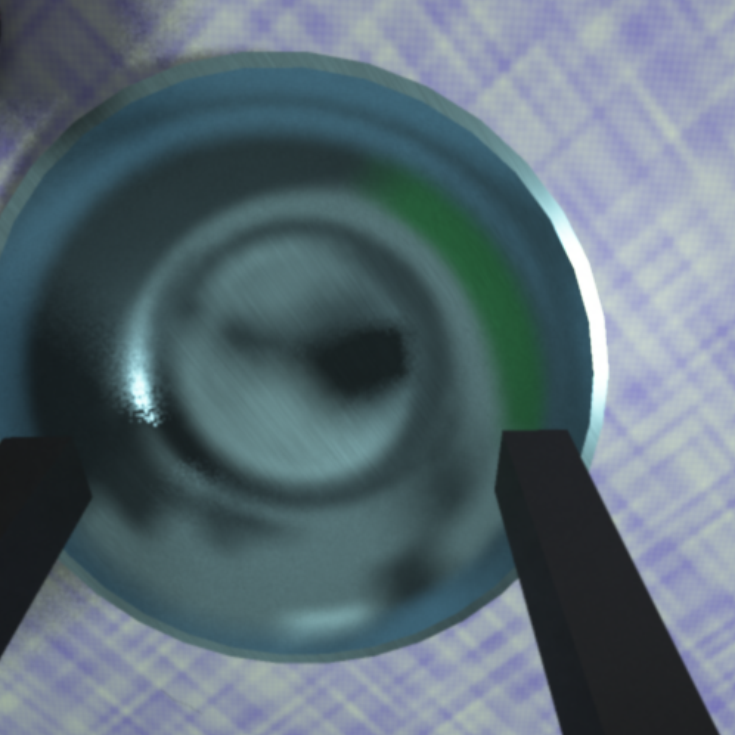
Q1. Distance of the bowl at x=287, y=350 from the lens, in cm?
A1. Roughly 16.8 cm from the viewpoint.

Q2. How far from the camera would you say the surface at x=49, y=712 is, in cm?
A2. I'd say 20.6 cm.

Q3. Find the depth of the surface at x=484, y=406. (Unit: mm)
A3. I'd say 164 mm.

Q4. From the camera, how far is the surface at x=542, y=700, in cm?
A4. 19.9 cm or so.

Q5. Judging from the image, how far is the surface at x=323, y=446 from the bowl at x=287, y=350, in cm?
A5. It comes to 3.1 cm.

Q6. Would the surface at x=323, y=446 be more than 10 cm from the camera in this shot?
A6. Yes

